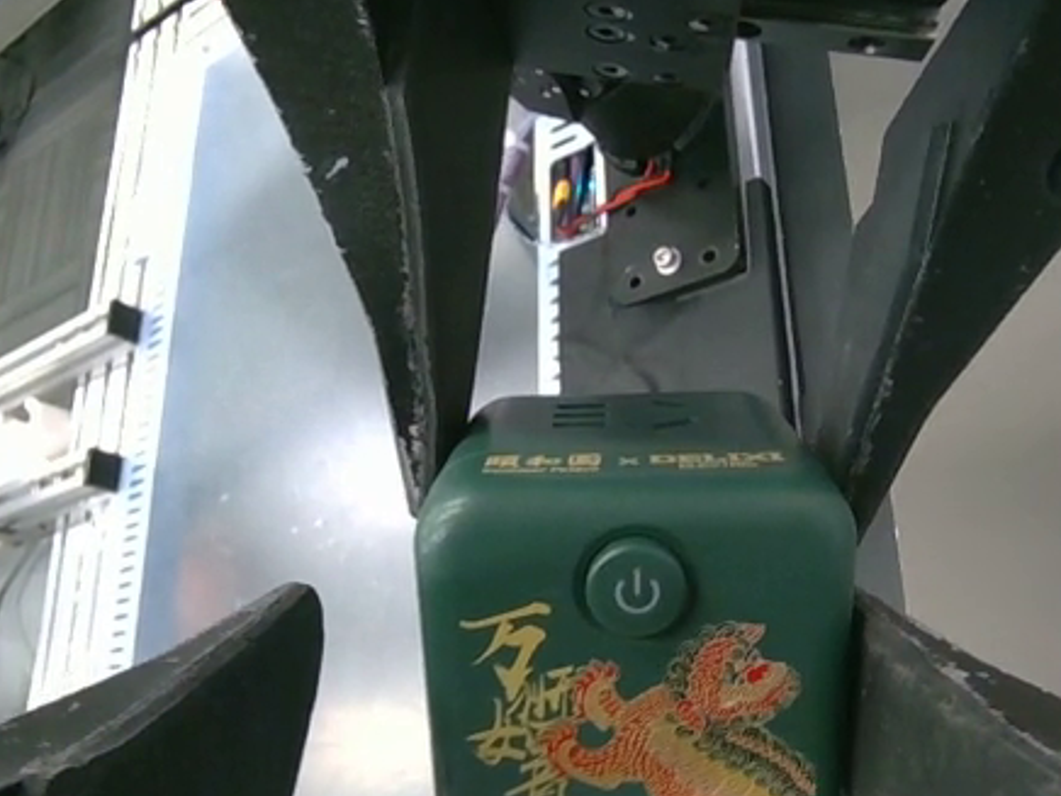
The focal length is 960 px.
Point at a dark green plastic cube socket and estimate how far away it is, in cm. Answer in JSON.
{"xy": [636, 558], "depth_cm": 11.7}
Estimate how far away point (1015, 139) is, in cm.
9.8
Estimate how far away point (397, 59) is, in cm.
10.6
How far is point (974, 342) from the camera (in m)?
0.12
